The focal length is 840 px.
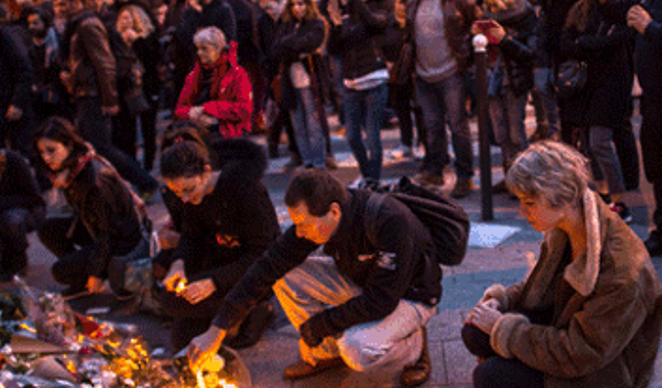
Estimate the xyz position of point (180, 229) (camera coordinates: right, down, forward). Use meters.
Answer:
(-0.90, 0.21, 5.10)

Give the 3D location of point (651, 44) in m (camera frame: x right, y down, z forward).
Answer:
(1.86, -0.87, 4.83)

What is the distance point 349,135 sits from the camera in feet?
25.6

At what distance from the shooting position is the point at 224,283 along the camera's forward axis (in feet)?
15.0

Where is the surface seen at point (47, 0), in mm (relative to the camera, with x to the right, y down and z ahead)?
(-3822, -2613, 11547)

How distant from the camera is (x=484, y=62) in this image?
20.7ft

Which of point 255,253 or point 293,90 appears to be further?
point 293,90

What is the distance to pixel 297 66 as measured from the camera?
8.31 m

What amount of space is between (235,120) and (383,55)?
6.80 ft

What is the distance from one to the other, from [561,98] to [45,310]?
12.6 ft

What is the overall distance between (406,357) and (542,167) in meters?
1.38

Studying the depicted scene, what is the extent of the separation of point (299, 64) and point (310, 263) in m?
4.42

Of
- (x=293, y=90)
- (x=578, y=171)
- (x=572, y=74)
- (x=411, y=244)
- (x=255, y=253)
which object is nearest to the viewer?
(x=578, y=171)

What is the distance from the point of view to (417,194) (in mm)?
4026

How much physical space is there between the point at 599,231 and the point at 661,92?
2.19 m

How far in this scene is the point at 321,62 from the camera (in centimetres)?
836

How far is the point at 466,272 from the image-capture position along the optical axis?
5.48 meters

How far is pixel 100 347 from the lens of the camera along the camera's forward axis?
14.5 ft

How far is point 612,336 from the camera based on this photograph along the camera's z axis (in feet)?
9.78

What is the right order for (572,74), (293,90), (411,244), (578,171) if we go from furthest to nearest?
(293,90) → (572,74) → (411,244) → (578,171)

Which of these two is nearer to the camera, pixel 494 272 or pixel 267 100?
pixel 494 272

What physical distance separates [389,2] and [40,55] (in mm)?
3963

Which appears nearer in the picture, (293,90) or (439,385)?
(439,385)
